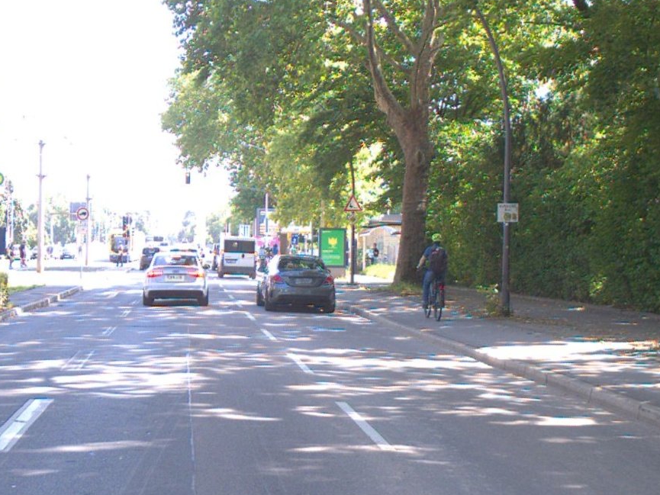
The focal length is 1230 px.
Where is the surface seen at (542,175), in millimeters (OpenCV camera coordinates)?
(6310, -2069, 37750)

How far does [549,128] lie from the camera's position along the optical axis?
128 feet

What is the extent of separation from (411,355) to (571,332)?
4758mm

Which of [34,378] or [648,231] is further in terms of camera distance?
[648,231]

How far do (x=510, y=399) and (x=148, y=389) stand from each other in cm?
403

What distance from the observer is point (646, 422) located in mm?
12419

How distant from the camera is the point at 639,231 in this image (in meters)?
28.8

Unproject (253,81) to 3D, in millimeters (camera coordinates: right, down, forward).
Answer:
(-2500, -5146, 40112)

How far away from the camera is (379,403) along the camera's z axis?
13.0 m

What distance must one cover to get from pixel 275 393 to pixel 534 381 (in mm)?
4282

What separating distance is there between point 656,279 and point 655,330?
4.42 metres

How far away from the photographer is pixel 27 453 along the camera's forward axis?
30.3 ft

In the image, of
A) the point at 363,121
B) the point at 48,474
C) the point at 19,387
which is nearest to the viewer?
the point at 48,474

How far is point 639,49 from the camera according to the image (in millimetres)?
23764

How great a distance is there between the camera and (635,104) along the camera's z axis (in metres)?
25.9

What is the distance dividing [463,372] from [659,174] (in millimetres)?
11235

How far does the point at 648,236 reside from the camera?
92.2 feet

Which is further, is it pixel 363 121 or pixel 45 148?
pixel 45 148

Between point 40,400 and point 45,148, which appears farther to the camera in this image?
point 45,148

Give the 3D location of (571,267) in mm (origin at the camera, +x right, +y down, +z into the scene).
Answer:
(6419, 512, 33740)

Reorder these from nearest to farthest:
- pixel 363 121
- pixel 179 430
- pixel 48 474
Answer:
pixel 48 474 → pixel 179 430 → pixel 363 121

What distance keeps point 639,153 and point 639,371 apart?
13.1 m

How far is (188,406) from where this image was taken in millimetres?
11942
